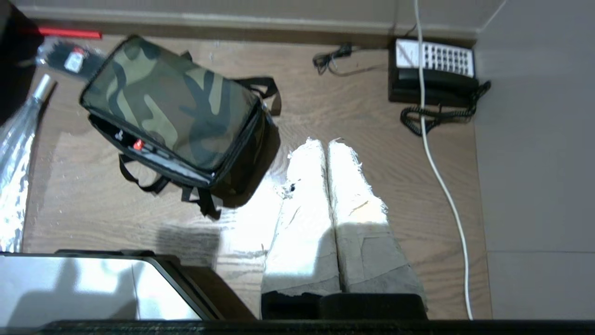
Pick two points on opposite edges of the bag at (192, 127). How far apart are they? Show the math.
Actual size ≈ 36.5 cm
Opposite edges: (87, 85), (259, 155)
Apparent size = sqrt((259 - 87)^2 + (155 - 85)^2) = 186 px
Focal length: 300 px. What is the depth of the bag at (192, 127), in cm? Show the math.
Distance from the camera = focal length * actual size / apparent size = 300 * 36.5 / 186 = 58.9 cm
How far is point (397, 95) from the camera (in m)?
0.745
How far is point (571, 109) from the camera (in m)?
0.476
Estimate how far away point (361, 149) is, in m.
0.744
